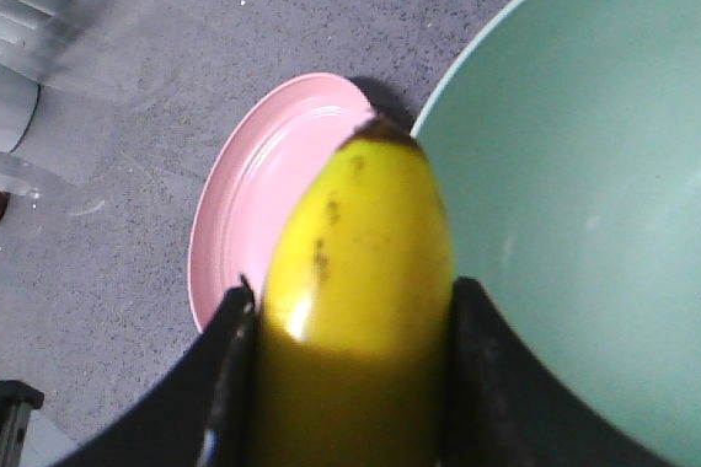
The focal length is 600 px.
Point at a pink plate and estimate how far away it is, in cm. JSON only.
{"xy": [284, 140], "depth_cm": 44.9}
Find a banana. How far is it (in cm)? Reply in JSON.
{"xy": [352, 331], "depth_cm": 9.2}
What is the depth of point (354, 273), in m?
0.094
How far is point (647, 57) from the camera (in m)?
0.216
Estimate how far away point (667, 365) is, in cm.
21.6
